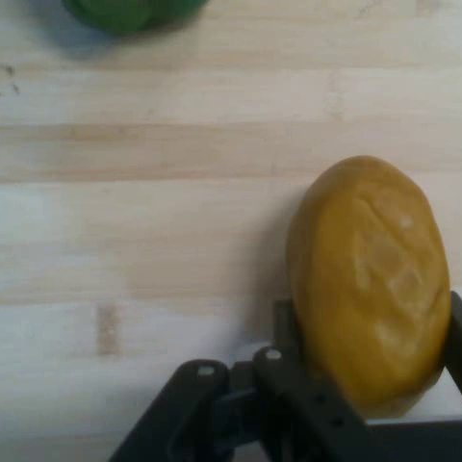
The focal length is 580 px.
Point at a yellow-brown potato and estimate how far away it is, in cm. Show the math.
Pixel: (371, 278)
Endpoints: (293, 302), (446, 261)
Apparent size = sqrt((446 - 293)**2 + (302 - 261)**2) = 158 px
Real size ~ 4.4 cm
Depth = focal length * real size / apparent size = 580 * 4.4 / 158 = 16.2 cm
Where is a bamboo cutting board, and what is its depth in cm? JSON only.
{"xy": [144, 192], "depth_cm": 22.9}
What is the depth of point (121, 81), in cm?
23.7
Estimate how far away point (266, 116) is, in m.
0.240
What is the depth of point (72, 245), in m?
0.223
